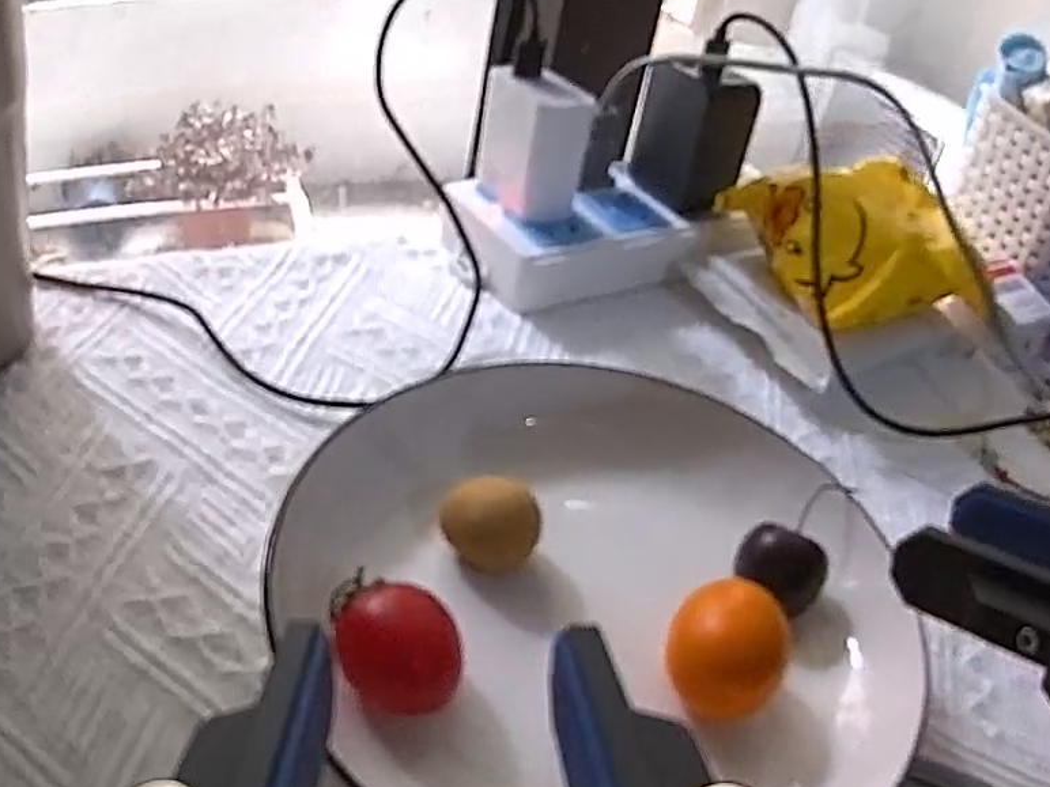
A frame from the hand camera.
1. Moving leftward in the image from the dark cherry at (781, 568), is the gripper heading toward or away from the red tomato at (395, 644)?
toward
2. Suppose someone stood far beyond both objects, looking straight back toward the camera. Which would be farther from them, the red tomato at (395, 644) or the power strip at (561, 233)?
the red tomato
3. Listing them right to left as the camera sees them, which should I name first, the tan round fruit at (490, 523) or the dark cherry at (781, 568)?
the dark cherry
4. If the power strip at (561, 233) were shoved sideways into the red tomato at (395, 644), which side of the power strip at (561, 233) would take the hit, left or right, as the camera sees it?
left
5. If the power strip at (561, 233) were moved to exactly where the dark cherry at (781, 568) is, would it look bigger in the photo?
yes
